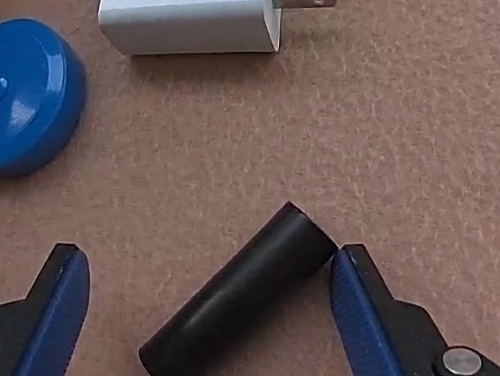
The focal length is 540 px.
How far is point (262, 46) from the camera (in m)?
0.14
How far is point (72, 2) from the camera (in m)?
0.17
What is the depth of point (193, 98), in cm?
15.0
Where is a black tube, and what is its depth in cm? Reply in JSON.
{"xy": [288, 248], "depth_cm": 11.5}
